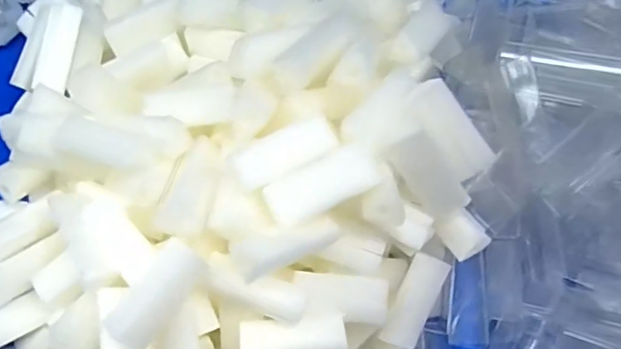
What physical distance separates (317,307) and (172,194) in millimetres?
79

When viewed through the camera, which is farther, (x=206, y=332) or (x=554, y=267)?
(x=554, y=267)

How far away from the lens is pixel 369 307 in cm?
25.4

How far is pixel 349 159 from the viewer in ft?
0.77

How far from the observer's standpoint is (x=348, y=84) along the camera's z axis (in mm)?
254

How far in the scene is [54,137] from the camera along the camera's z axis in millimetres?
241

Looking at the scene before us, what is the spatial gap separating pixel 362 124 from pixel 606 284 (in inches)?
5.97

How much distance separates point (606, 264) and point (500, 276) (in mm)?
48

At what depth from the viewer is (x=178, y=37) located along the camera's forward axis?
307 mm

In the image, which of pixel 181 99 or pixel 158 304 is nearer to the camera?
pixel 158 304

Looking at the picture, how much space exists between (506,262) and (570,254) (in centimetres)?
2.9

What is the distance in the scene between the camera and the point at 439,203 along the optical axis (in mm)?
262

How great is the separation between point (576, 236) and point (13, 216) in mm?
272

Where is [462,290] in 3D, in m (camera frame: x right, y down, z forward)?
(0.076, 0.060, 0.298)

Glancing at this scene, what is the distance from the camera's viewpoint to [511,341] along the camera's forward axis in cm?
30.7

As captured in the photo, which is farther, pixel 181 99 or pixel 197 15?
pixel 197 15

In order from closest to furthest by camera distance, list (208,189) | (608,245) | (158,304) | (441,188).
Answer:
1. (158,304)
2. (208,189)
3. (441,188)
4. (608,245)

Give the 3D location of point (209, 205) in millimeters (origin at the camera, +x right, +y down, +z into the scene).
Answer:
(-43, 13, 234)

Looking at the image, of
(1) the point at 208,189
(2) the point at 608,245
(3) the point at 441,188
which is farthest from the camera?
(2) the point at 608,245

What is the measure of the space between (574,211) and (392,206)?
0.359 feet

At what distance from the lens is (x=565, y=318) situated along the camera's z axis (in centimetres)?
29.6

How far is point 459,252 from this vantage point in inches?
10.40

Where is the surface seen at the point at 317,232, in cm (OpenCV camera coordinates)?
(0.2, 2.4, 22.9)
